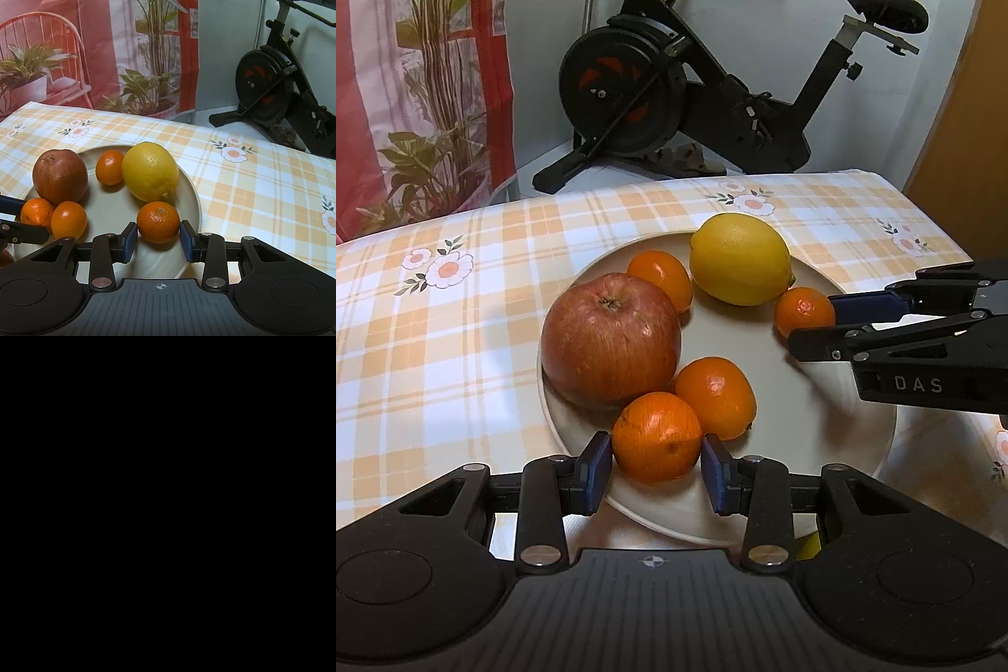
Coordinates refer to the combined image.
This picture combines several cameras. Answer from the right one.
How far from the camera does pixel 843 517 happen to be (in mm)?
68

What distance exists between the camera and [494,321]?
225mm

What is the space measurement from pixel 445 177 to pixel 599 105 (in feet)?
2.243

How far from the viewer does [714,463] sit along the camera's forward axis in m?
0.120

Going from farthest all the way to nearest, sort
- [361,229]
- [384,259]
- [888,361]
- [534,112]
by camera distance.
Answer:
[534,112]
[361,229]
[384,259]
[888,361]

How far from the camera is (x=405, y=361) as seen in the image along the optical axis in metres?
0.197

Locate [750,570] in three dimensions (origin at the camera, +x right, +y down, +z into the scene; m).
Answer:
(0.014, 0.040, 0.057)

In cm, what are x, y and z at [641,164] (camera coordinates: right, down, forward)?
(-10.3, -61.5, 128.3)

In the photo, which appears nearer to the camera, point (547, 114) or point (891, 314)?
point (891, 314)

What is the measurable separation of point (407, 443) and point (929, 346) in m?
0.252

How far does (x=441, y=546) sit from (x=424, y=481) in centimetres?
13.7

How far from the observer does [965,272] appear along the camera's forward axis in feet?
0.563

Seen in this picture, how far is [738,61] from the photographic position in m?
1.057

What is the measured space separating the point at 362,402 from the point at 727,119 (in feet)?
3.663

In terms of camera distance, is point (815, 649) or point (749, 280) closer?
point (815, 649)

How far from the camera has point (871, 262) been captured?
313 mm

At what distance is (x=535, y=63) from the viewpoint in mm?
1016
